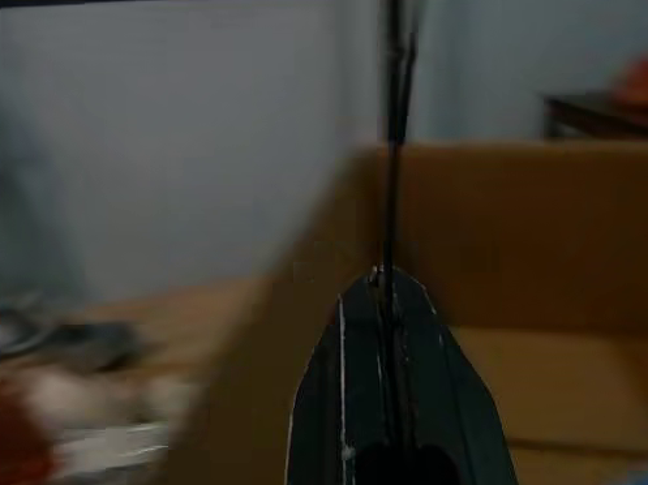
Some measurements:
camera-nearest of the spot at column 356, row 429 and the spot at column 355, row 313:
The spot at column 356, row 429.
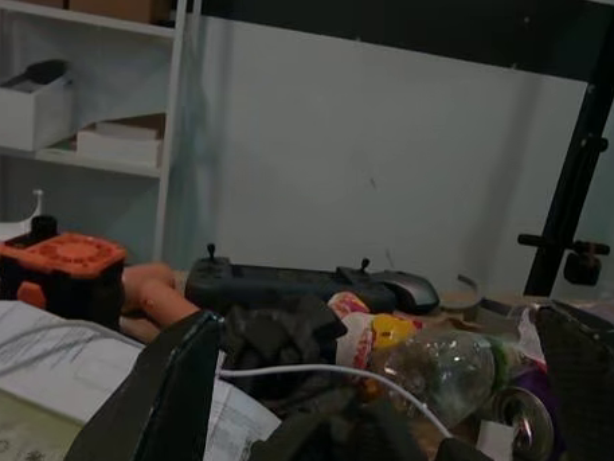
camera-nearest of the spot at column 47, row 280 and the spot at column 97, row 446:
The spot at column 97, row 446.
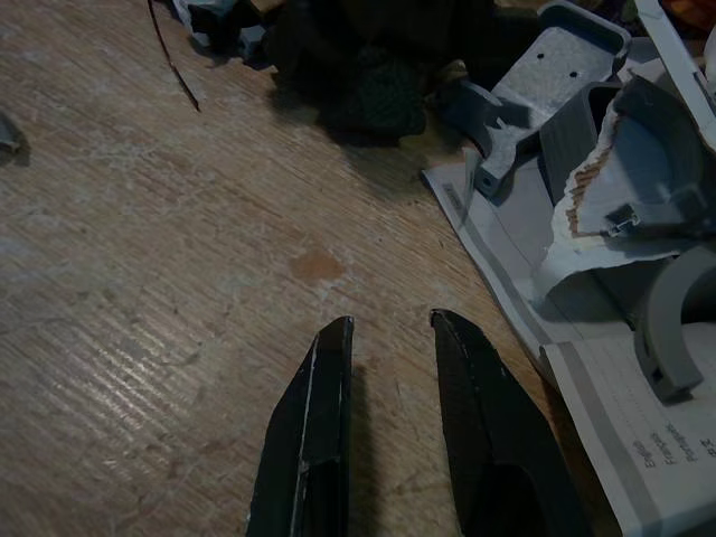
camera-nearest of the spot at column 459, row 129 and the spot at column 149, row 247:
The spot at column 149, row 247.
